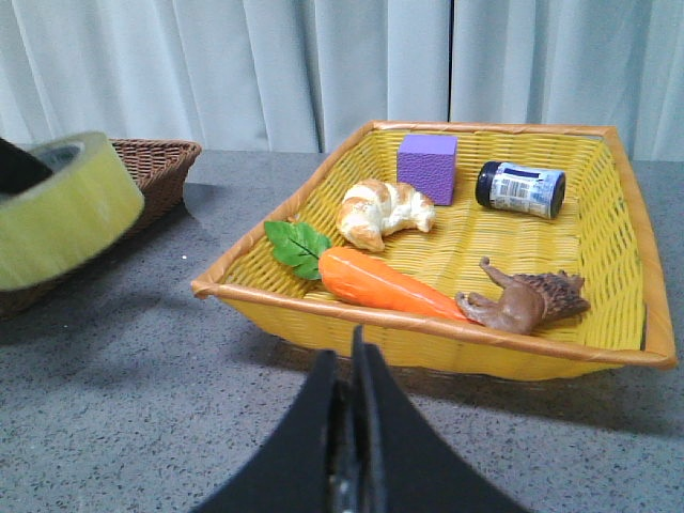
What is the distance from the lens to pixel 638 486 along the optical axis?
282 mm

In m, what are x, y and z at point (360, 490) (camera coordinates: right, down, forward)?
(0.004, 0.044, 0.096)

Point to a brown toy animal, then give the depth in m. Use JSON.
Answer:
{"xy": [524, 301], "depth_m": 0.364}

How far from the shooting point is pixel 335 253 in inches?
16.84

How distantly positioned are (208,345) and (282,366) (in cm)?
6.7

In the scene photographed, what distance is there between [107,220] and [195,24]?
0.548m

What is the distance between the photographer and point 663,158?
0.693 meters

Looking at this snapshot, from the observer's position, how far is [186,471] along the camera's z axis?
0.311m

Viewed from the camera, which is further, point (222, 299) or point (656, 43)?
point (656, 43)

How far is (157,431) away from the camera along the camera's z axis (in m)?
0.340

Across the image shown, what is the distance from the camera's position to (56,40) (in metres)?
0.855

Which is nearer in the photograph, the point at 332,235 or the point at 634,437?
the point at 634,437

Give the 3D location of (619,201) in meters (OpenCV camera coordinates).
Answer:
(0.233, -0.036, 0.441)

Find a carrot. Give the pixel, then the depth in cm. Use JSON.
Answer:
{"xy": [374, 280], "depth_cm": 40.3}

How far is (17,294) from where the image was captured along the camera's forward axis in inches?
17.65

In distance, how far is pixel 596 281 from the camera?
40.9cm

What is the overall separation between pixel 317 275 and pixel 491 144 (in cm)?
29.8

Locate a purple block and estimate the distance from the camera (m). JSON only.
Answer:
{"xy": [428, 166], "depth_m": 0.558}

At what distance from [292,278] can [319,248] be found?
0.111 ft

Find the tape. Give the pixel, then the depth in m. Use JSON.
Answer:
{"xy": [65, 208], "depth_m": 0.298}

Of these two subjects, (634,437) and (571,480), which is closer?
(571,480)

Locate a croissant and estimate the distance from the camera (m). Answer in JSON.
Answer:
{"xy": [381, 208], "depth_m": 0.512}

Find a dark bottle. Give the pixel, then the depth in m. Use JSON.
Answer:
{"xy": [519, 187], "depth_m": 0.525}
